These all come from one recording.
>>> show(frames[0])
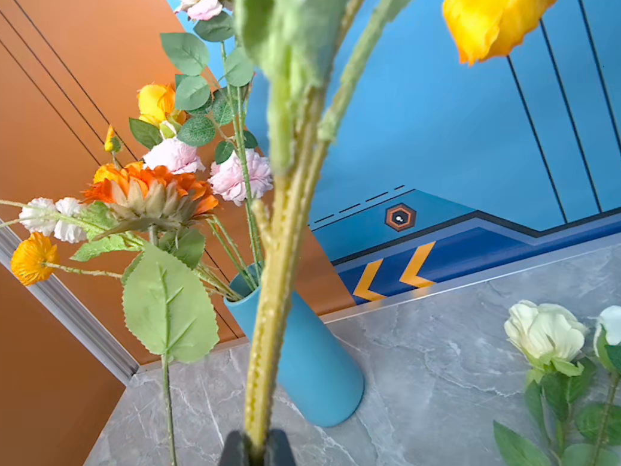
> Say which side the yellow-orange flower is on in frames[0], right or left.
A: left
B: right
A
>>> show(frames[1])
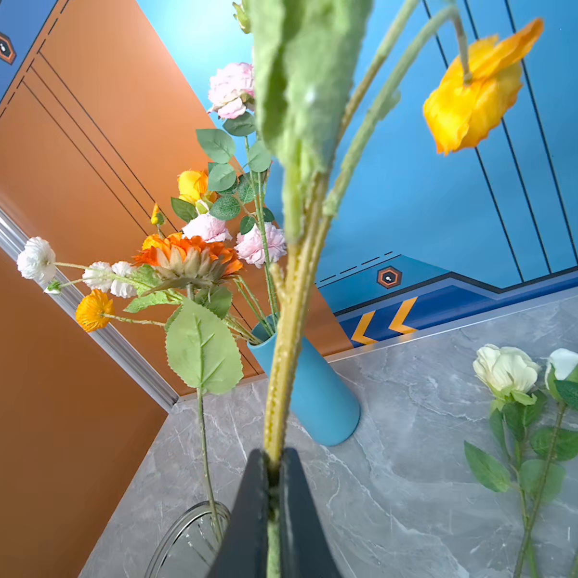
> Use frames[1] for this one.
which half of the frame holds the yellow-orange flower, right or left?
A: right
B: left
B
